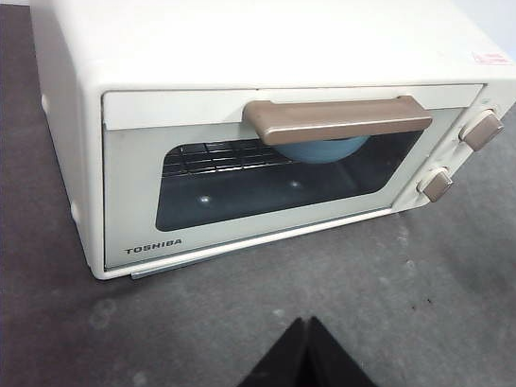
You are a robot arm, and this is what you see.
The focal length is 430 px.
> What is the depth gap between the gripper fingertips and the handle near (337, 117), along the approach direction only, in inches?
6.5 in
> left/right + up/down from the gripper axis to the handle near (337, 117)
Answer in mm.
right: 17 mm, up: 41 mm
